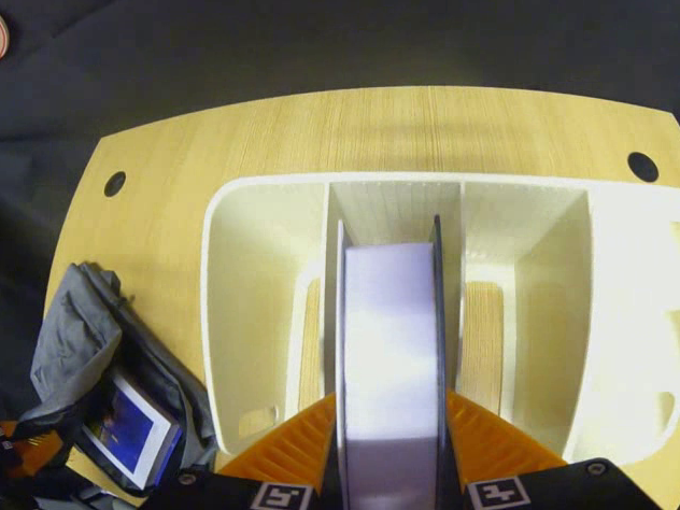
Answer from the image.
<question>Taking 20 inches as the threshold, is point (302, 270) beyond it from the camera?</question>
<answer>no</answer>
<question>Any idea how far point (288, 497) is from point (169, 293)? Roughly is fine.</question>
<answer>16 inches</answer>
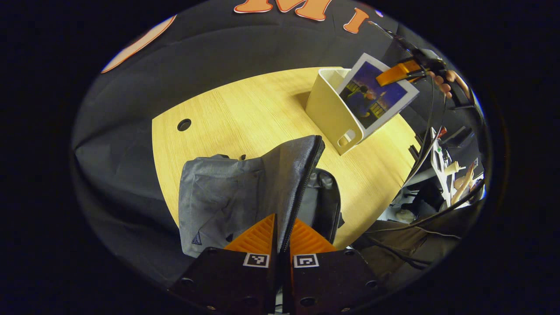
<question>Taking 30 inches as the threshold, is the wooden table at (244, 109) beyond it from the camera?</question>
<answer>no</answer>
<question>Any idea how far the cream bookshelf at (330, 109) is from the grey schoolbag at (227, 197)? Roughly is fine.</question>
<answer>15 inches</answer>
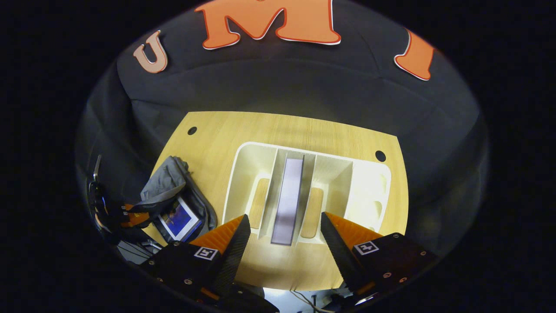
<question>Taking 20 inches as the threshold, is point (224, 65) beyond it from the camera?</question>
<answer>no</answer>
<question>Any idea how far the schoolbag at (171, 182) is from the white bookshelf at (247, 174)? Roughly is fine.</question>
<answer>12 inches</answer>
